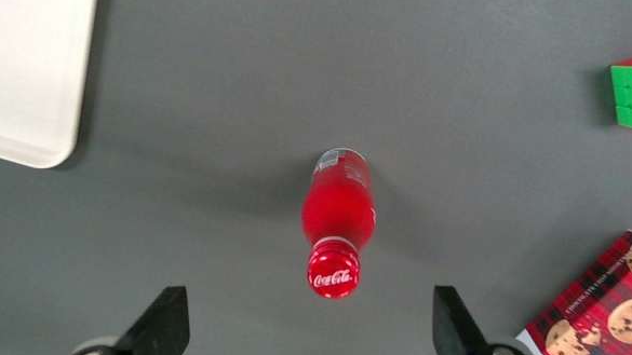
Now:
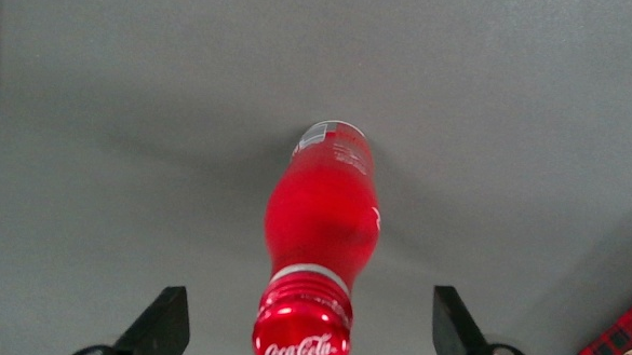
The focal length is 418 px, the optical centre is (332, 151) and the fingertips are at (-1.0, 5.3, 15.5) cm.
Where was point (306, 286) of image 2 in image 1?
[336, 246]
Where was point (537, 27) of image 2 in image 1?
[489, 84]
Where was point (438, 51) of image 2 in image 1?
[418, 100]
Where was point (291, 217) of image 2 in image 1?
[321, 212]
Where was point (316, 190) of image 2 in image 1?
[335, 197]
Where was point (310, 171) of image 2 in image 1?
[330, 185]
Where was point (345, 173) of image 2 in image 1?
[353, 186]
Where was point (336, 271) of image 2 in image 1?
[351, 241]
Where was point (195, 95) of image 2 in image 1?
[240, 128]
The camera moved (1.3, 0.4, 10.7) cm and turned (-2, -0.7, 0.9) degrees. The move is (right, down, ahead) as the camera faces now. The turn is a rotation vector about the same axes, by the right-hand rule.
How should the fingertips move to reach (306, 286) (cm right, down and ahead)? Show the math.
Same point in image 1: (336, 246)
Lens distortion: small
Without the rotation = (336, 246) rotated by (2, 0.7, -0.9) degrees = (342, 231)
Shift in y = 231 − 286 = -55 px
Pixels from centre = 231 − 151 = 80 px
Depth = (focal length × move down − pixels from centre × move ahead) / shift = (418 × 0.4 − 80 × 10.7) / (-55) = (167.2 − 856) / (-55) = -688.8 / (-55) = 12.5 cm
Right of the camera = (x − centre x) × depth / focal length = (306 − 332) × 12.5 / 418 = -0.8 cm
Down from the camera = (y − centre y) × depth / focal length = (286 − 151) × 12.5 / 418 = 4.0 cm
Offset = (right, down, depth) − fingertips = (-0.8, 4.0, 12.5) − (-1.0, 5.3, 15.5) = (0.2, -1.3, -3.0) cm
Is that point where the fingertips would close? maybe
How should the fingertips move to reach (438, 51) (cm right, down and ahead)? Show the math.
Same point in image 1: (418, 100)
Lens distortion: small
Without the rotation = (418, 100) rotated by (2, 0.7, -0.9) degrees = (423, 84)
Shift in y = 84 − 51 = 33 px
Pixels from centre = 84 − 151 = -67 px
Depth = (focal length × move down − pixels from centre × move ahead) / shift = (418 × 0.4 − (-67) × 10.7) / 33 = (167.2 − (-716.9)) / 33 = 884.1 / 33 = 26.8 cm
Right of the camera = (x − centre x) × depth / focal length = (438 − 332) × 26.8 / 418 = 6.8 cm
Down from the camera = (y − centre y) × depth / focal length = (51 − 151) × 26.8 / 418 = -6.4 cm
Offset = (right, down, depth) − fingertips = (6.8, -6.4, 26.8) − (-1.0, 5.3, 15.5) = (7.8, -11.7, 11.3) cm
Is that point where the fingertips would close? no
